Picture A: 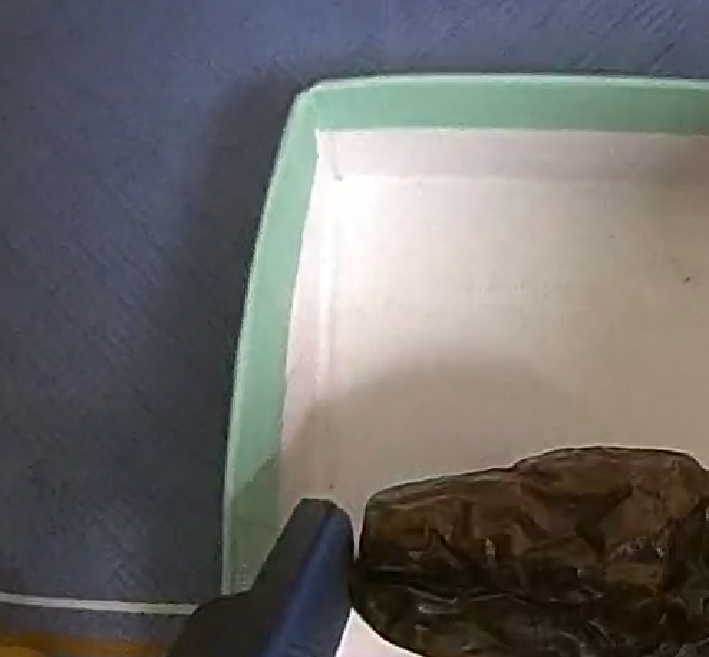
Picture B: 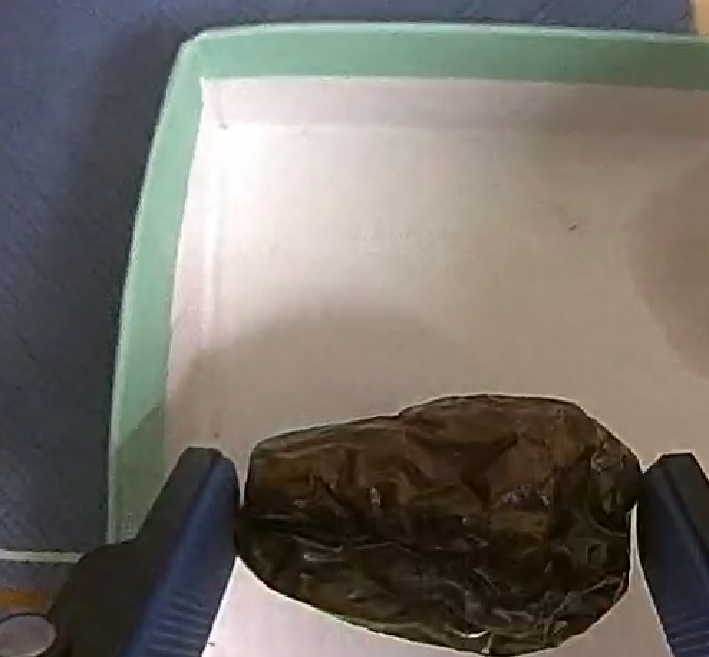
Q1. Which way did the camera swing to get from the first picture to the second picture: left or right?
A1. right

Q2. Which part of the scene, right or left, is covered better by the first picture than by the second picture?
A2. left

